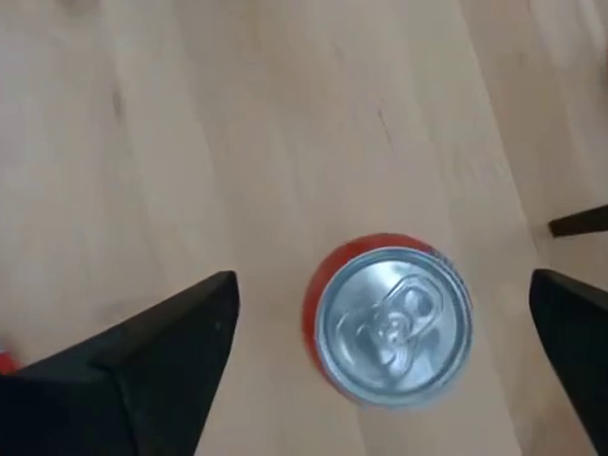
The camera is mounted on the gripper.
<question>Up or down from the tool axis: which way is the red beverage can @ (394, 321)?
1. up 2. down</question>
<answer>2.</answer>
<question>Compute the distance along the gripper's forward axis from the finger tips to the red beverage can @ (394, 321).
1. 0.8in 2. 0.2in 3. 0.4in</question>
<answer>1.</answer>
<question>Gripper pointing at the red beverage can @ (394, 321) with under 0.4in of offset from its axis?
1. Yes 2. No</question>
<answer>2.</answer>
